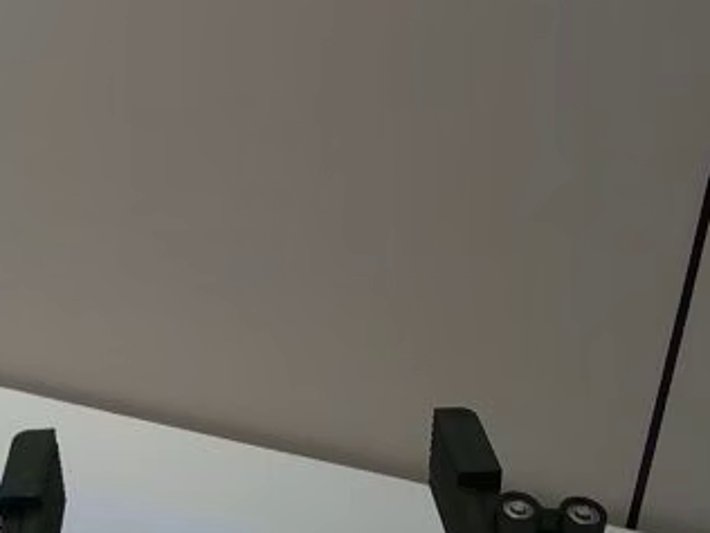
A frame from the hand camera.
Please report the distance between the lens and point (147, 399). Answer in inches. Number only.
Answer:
20.4
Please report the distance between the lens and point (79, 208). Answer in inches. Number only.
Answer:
19.3
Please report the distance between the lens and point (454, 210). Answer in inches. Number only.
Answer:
17.8
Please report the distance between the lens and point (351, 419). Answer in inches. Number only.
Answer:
19.6
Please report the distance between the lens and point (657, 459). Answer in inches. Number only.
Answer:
18.8
